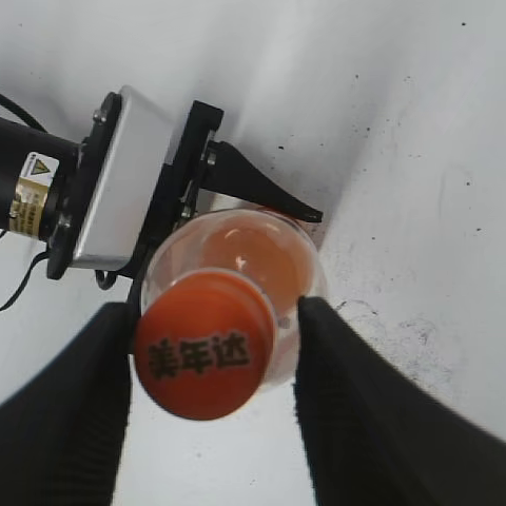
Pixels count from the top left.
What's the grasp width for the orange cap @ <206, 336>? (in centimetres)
about 3 cm
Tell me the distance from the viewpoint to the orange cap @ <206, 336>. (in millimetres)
about 111 mm
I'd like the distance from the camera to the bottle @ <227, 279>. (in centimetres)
about 12 cm
